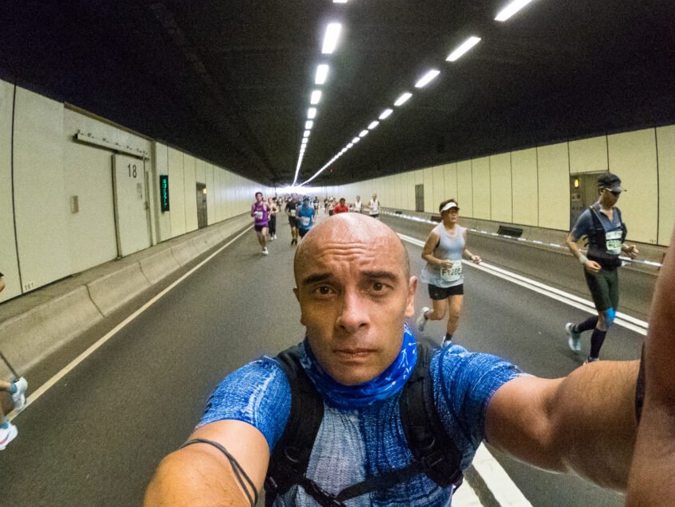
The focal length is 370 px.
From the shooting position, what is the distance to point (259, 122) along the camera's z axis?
1861cm

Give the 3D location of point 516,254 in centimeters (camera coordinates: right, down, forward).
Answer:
(677, 1, 1438)

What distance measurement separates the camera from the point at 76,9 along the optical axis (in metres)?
5.48

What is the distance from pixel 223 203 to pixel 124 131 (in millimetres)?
18392

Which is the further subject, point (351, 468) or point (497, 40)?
point (497, 40)

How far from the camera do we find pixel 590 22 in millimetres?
7275

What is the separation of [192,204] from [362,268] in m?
20.6

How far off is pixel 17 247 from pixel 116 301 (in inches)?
93.3

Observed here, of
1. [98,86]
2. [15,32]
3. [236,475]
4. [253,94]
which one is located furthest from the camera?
[253,94]

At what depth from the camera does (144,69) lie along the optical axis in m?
8.54

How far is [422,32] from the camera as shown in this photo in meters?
8.08

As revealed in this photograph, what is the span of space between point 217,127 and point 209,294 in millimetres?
11029

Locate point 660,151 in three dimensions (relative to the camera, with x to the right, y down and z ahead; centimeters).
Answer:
(869, -276, 1024)

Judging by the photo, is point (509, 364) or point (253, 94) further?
point (253, 94)

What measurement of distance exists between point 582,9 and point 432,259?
5.68 m

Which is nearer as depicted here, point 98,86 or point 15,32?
point 15,32

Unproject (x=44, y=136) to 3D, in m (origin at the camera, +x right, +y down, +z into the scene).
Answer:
(-6.25, -2.49, 7.61)

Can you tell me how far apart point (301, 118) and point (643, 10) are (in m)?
14.2

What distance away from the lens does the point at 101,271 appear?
9.48m

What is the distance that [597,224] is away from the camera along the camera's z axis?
5056 millimetres

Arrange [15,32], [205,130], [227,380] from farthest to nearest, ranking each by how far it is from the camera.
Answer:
[205,130]
[15,32]
[227,380]

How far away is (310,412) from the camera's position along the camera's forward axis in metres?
1.54

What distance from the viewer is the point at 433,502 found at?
150 centimetres
